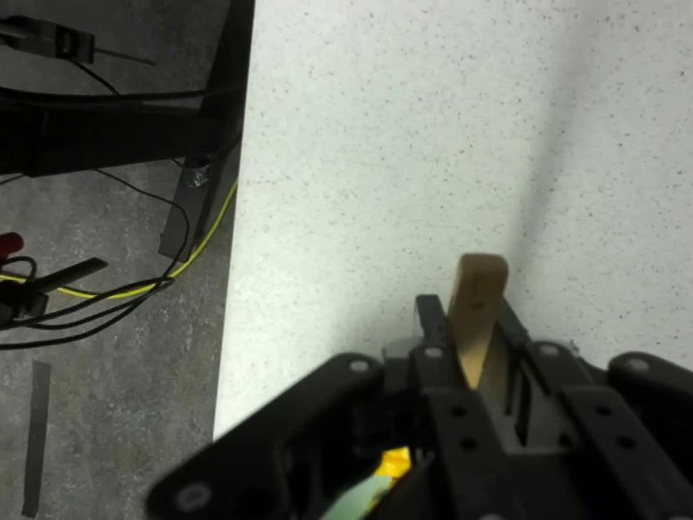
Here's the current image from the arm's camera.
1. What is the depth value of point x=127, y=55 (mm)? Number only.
1121
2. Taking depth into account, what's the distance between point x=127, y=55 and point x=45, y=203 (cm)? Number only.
38
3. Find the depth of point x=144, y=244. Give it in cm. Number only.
120
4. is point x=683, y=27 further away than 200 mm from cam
yes
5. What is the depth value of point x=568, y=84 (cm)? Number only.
31
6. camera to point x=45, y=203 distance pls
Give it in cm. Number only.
120
